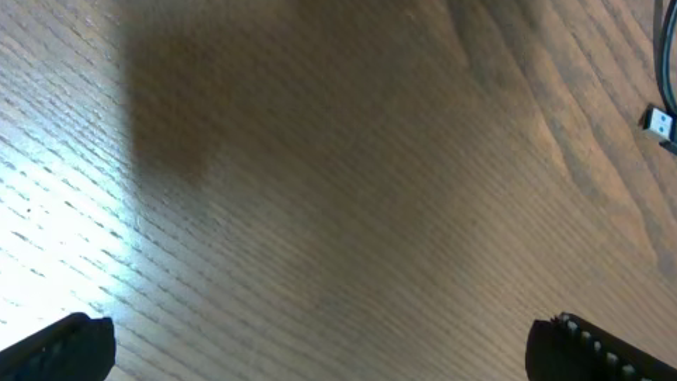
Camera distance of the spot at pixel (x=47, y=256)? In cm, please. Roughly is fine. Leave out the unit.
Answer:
15
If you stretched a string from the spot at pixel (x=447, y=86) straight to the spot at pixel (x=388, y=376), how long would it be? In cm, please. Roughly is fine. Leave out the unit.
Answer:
13
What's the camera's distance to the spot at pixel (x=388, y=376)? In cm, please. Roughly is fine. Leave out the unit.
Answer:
21
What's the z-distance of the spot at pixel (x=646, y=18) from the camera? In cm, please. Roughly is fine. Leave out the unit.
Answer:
20
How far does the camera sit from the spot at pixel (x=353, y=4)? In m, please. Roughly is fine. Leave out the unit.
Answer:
0.16
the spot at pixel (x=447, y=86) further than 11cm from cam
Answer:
yes
